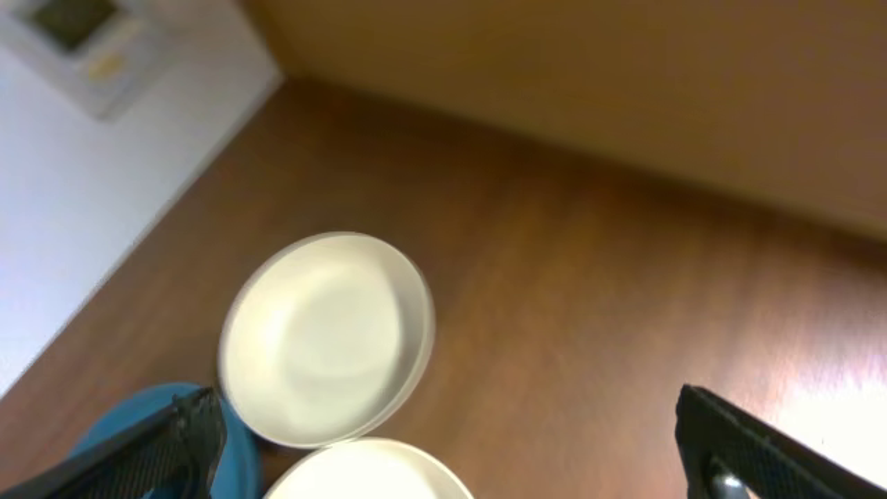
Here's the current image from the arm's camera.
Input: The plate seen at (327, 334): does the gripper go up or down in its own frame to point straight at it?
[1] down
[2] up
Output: 1
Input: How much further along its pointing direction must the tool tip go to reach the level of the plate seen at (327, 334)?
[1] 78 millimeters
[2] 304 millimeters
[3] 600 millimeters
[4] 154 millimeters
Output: 2
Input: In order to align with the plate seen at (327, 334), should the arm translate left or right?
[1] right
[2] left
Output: 2
